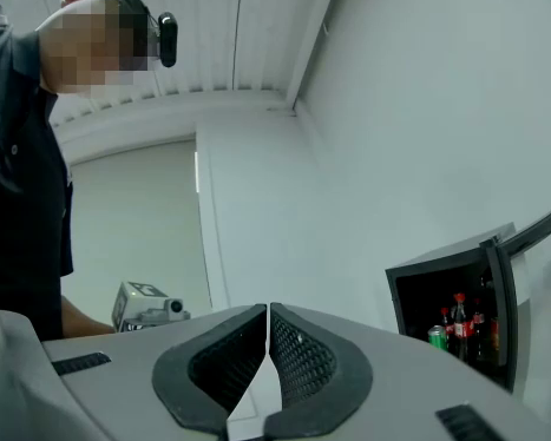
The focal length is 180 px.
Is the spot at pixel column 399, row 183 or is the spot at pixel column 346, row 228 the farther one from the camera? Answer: the spot at pixel column 346, row 228
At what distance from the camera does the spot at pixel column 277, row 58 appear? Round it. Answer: roughly 129 centimetres
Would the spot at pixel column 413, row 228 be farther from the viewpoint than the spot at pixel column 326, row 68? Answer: no
